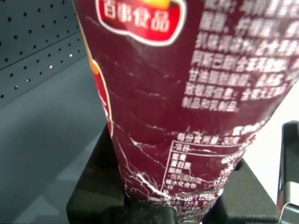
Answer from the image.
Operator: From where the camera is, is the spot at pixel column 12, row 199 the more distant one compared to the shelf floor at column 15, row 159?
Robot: no
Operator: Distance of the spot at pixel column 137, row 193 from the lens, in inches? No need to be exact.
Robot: The z-distance from the camera to the spot at pixel column 137, row 193 is 3 inches.
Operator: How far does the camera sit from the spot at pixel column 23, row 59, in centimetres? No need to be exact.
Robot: The z-distance from the camera to the spot at pixel column 23, row 59 is 32 centimetres.
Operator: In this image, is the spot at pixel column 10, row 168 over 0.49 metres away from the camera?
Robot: no
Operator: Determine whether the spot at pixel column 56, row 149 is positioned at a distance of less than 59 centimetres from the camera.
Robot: yes
